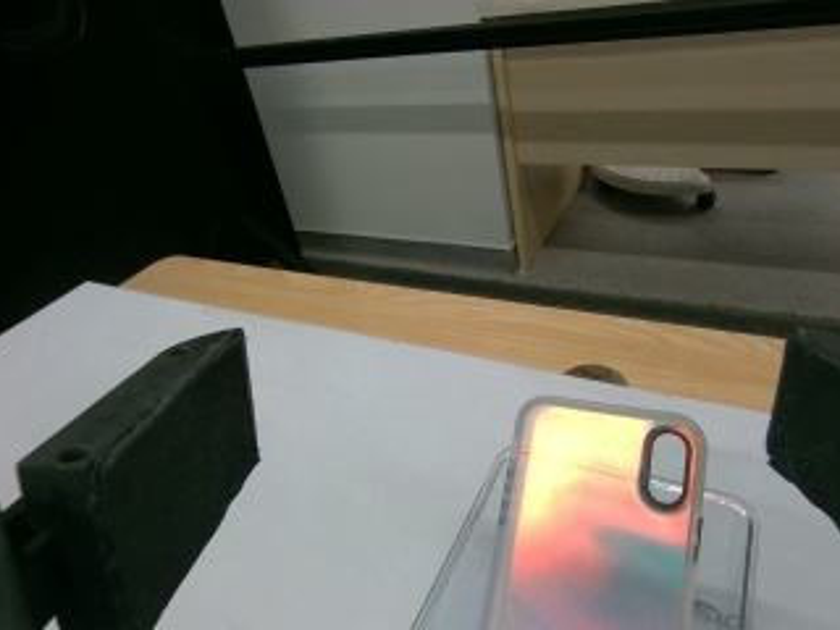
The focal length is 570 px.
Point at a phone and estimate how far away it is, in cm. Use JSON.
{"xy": [594, 563], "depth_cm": 20.6}
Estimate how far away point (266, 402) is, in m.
0.406
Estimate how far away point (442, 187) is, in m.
1.590
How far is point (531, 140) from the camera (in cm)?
142.3
